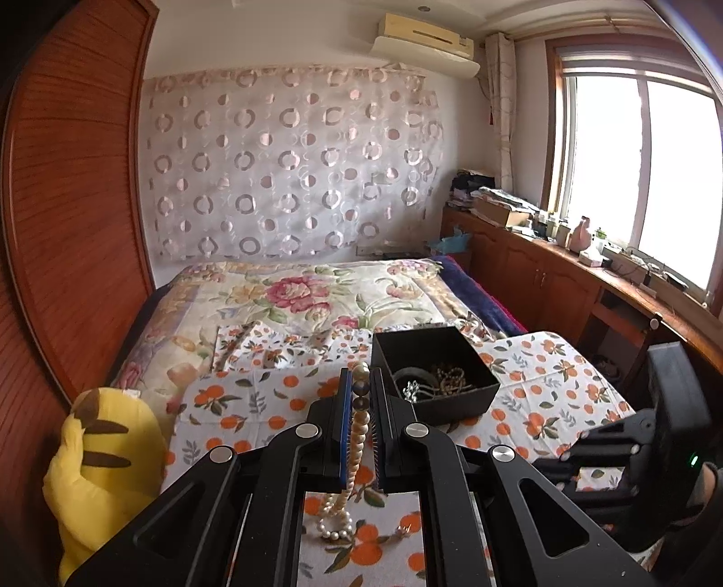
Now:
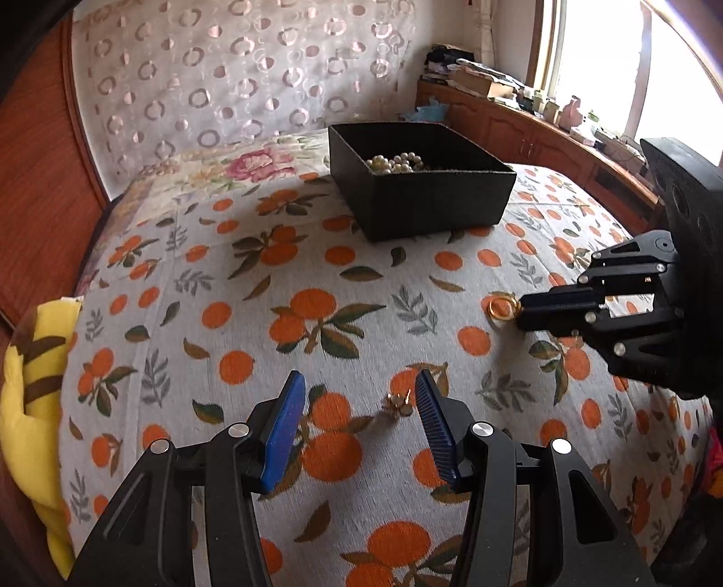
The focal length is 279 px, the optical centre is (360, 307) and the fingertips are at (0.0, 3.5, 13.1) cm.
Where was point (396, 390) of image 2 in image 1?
[403, 525]
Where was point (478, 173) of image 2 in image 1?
[471, 392]
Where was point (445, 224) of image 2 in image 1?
[446, 420]
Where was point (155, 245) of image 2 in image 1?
[239, 403]
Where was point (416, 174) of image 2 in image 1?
[431, 401]
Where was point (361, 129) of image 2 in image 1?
[394, 337]
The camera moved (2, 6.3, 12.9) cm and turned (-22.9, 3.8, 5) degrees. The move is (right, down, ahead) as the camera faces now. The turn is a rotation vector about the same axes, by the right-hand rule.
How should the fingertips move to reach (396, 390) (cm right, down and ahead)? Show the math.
Same point in image 1: (403, 525)
Lens distortion: too large to triangulate
Depth by eye ≈ 13.6 cm
Right of the camera ≈ 1.8 cm
Down from the camera ≈ 4.2 cm
Offset = (right, down, depth) − fingertips = (1.8, 4.2, 13.6) − (0.0, 3.5, 13.1) = (1.8, 0.7, 0.5) cm
Between the fingers? yes
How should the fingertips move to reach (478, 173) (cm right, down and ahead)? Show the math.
Same point in image 1: (471, 392)
Lens distortion: too large to triangulate
Depth by eye ≈ 17.2 cm
Right of the camera ≈ 8.5 cm
Down from the camera ≈ -9.7 cm
Offset = (right, down, depth) − fingertips = (8.5, -9.7, 17.2) − (0.0, 3.5, 13.1) = (8.5, -13.2, 4.1) cm
Between the fingers? no
